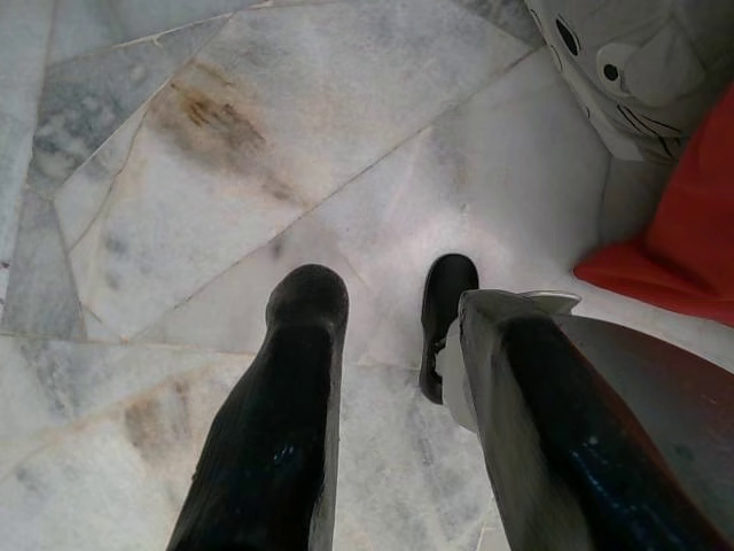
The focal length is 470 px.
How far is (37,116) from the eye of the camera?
0.62m

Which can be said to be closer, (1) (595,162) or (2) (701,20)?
(2) (701,20)

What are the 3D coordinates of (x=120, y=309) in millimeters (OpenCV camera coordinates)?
(-333, 48, 628)

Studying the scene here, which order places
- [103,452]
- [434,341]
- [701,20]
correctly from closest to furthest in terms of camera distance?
[701,20] → [434,341] → [103,452]

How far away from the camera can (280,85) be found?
60.7 centimetres

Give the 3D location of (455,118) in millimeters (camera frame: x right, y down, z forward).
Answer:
(115, -200, 600)

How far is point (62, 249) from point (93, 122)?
0.580 ft

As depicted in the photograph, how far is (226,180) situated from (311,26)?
22.9 centimetres

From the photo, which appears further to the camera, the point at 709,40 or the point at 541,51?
the point at 541,51

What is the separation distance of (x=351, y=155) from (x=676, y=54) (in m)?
0.36

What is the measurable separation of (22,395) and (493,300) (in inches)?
29.88

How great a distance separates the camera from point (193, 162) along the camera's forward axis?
0.62 meters

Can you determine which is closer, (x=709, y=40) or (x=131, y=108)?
(x=709, y=40)

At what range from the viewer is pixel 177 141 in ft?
2.02

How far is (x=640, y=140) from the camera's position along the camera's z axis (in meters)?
0.49

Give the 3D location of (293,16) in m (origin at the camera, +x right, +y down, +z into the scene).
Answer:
(-0.096, -0.335, 0.603)

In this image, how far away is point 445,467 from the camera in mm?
617

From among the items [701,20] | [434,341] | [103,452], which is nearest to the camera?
[701,20]

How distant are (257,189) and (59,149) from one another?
0.28 m

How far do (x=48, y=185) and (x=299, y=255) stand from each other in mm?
354

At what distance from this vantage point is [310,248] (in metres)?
0.61

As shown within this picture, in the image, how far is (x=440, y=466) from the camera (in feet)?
2.02

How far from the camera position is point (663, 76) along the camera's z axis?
408mm
